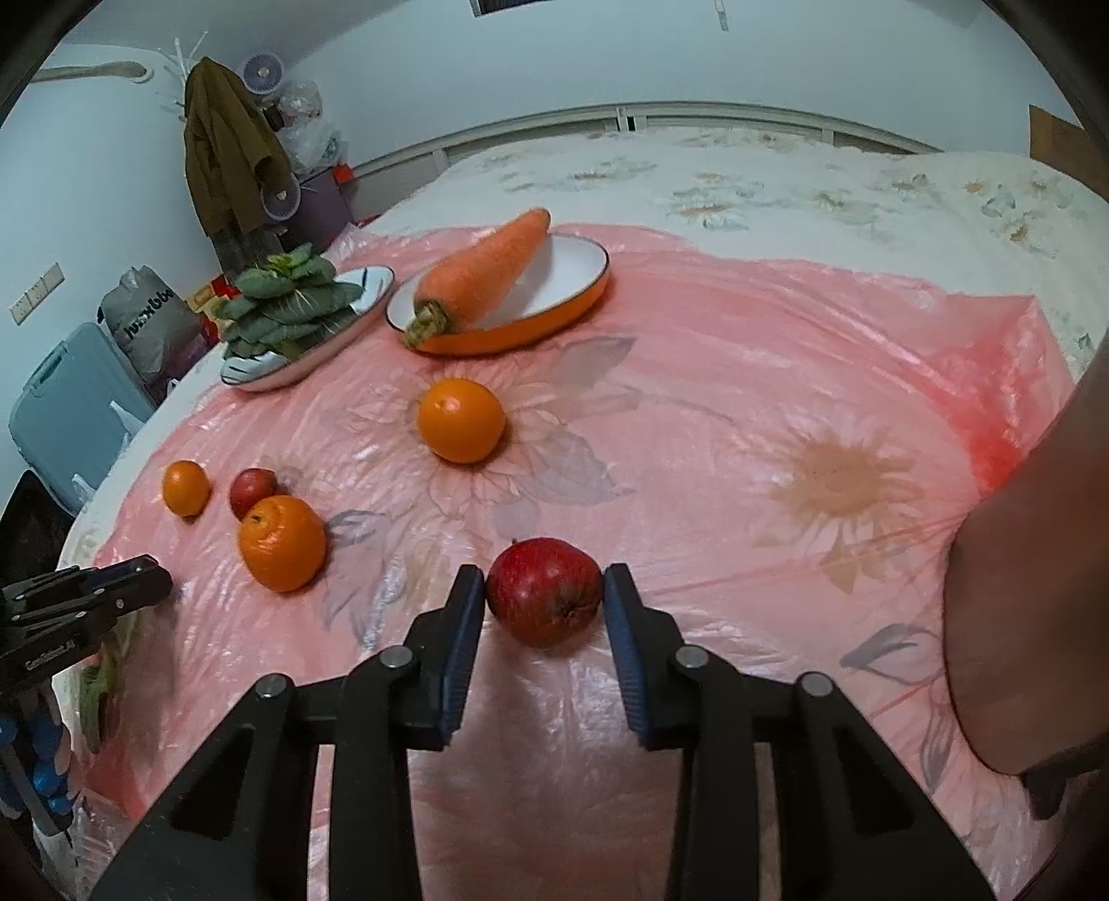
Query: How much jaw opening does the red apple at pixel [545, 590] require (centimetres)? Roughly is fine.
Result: 3 cm
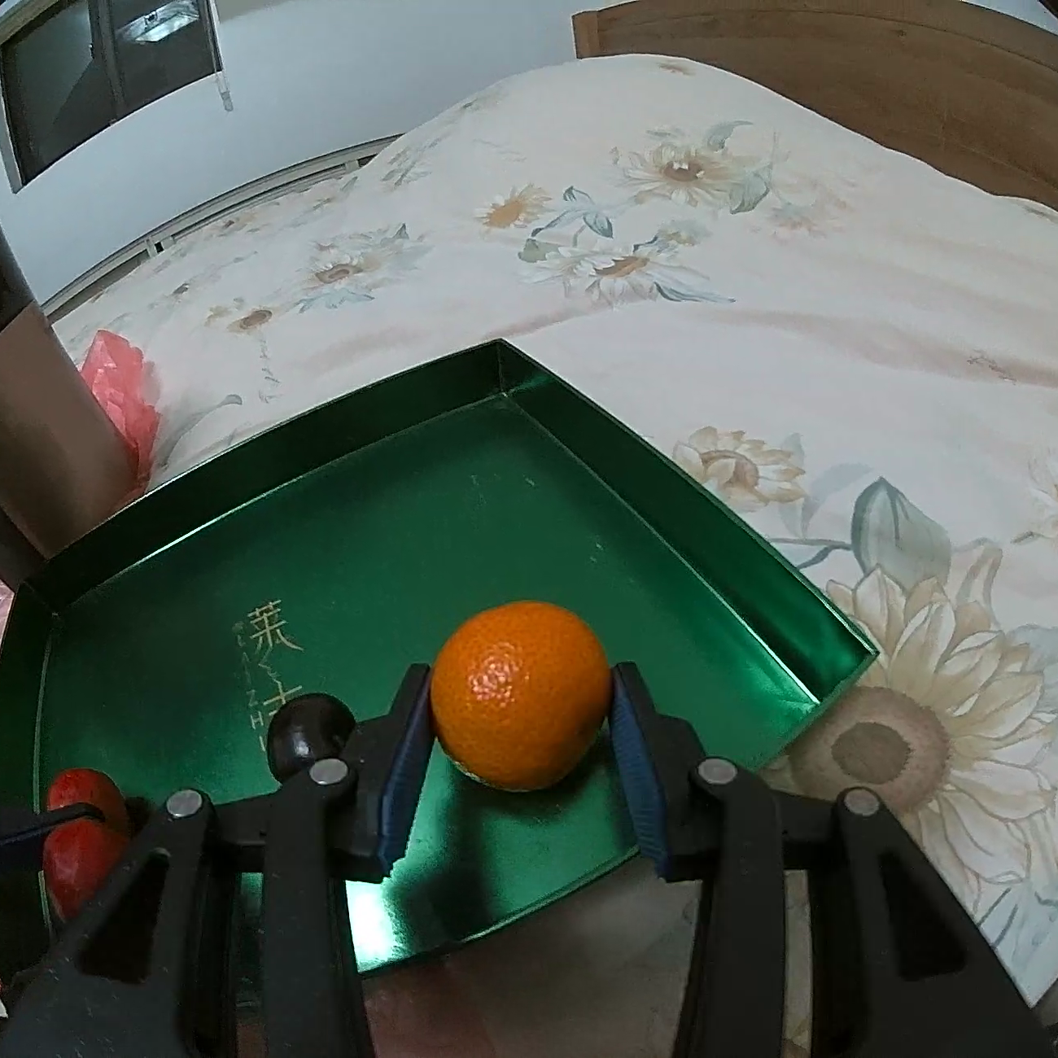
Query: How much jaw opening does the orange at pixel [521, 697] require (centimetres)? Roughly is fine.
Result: 4 cm
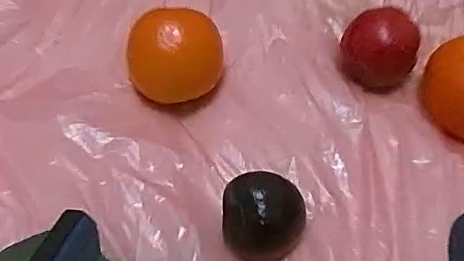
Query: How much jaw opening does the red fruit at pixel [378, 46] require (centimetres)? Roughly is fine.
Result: 3 cm
